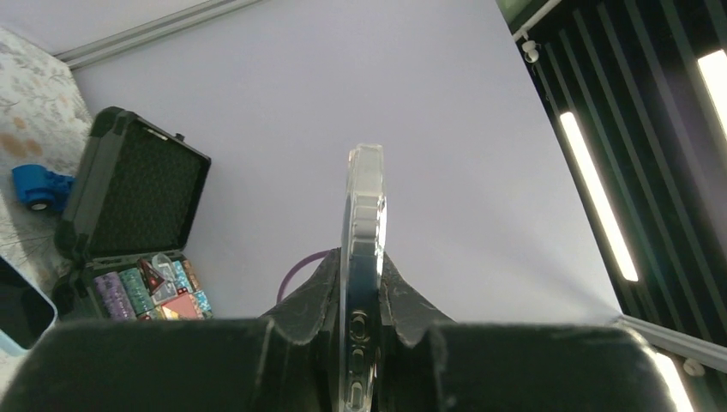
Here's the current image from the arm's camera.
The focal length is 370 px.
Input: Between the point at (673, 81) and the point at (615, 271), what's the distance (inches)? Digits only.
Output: 56.0
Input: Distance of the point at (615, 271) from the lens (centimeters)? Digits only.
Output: 264.0
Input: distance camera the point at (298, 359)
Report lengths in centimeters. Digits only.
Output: 4.8
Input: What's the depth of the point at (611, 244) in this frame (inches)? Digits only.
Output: 101.3
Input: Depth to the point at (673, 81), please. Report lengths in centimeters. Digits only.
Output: 175.7
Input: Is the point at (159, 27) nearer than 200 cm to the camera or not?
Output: yes
